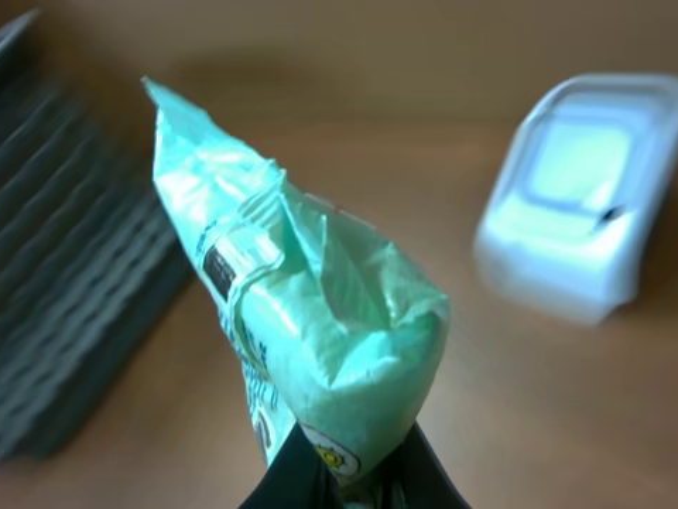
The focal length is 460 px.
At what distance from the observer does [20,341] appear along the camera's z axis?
45.0cm

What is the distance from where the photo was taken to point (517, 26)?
0.34 metres

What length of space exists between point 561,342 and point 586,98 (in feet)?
0.52

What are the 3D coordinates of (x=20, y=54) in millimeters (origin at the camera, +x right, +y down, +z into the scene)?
(-263, -166, 389)

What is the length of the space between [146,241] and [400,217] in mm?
284

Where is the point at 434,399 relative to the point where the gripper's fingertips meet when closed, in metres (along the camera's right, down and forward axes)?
(0.063, 0.067, 0.224)

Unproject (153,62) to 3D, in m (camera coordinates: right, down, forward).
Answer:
(-0.298, -0.309, 0.750)

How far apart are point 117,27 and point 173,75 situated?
0.10m

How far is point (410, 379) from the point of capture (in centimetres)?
6.4

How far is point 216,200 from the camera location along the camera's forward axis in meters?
0.09

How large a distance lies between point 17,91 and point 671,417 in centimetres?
53.0

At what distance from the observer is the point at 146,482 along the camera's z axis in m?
0.42

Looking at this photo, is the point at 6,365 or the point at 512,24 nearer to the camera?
the point at 512,24

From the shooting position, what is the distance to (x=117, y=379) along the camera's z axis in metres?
0.52

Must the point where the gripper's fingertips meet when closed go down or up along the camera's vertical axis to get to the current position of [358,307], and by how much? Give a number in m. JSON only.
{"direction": "up", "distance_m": 0.026}

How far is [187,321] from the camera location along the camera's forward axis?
0.52 meters

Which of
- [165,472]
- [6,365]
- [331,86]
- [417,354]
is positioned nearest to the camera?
[417,354]

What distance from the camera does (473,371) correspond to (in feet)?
1.03

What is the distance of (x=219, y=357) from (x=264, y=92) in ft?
1.23

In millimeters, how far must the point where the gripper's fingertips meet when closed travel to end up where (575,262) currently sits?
225

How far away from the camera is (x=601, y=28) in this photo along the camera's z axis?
304 mm

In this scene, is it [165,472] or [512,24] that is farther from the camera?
[165,472]

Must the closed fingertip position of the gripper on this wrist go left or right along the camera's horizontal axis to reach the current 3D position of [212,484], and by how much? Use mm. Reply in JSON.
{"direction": "left", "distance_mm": 107}

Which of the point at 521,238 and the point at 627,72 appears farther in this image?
the point at 627,72

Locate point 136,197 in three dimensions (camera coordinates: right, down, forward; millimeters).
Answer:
(-214, -61, 495)

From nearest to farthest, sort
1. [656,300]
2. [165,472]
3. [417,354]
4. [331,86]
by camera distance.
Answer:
[417,354]
[656,300]
[165,472]
[331,86]
